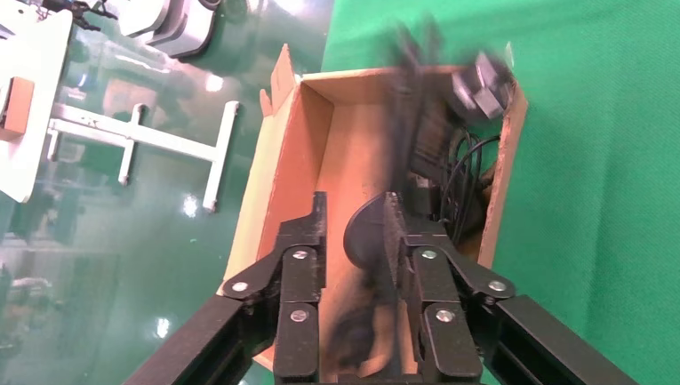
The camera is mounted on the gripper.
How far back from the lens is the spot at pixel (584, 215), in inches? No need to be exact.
10in

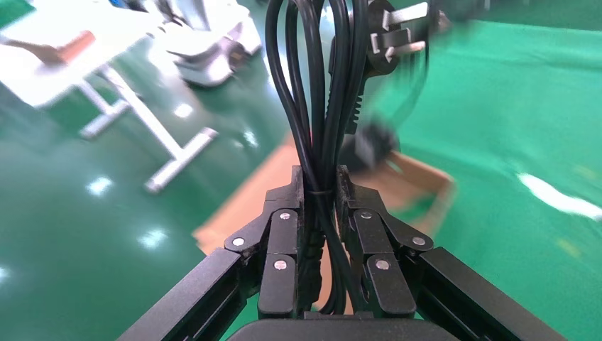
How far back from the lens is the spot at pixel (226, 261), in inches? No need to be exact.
4in

